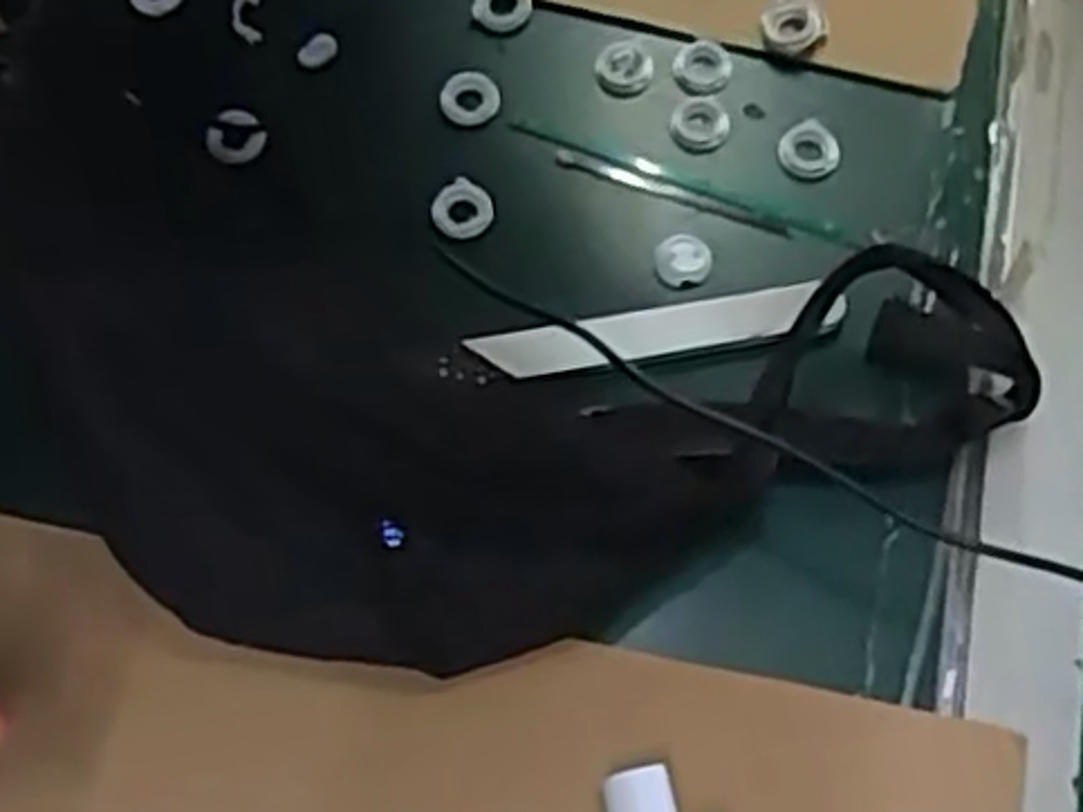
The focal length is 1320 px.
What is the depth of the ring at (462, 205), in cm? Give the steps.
Endpoints: (429, 209), (495, 209)
True size ≈ 2.6 cm
Size in the image = 495 − 429 = 66 px
Depth = focal length × true size ÷ size in the image = 1320 × 2.6 ÷ 66 = 52.0 cm
